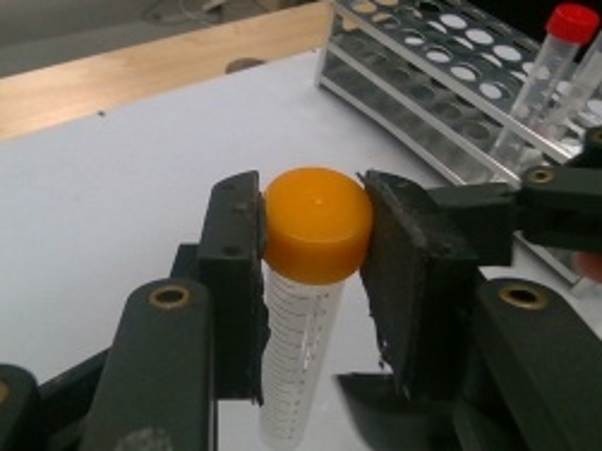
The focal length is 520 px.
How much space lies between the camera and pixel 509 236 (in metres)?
0.139

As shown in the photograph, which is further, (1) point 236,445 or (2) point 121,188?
(2) point 121,188

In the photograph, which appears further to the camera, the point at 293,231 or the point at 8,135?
the point at 8,135

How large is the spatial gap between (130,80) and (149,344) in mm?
407

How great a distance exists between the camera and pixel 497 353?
67mm

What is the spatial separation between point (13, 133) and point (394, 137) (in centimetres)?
28.1

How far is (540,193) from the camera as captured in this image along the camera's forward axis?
0.133m

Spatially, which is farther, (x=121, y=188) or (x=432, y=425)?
(x=121, y=188)

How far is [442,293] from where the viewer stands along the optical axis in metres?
0.079

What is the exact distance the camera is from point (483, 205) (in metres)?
0.135

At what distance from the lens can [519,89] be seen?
329mm

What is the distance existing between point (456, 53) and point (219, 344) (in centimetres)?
31.9

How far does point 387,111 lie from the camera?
0.382 meters

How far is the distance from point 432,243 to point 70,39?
5.945 feet

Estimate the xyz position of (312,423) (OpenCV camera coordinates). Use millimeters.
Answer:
(5, 91, 243)

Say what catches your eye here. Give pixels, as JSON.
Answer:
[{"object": "clear graduated tube", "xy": [296, 341]}]

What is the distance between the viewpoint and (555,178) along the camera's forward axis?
0.134 metres

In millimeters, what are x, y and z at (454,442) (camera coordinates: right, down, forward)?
(29, 41, 102)
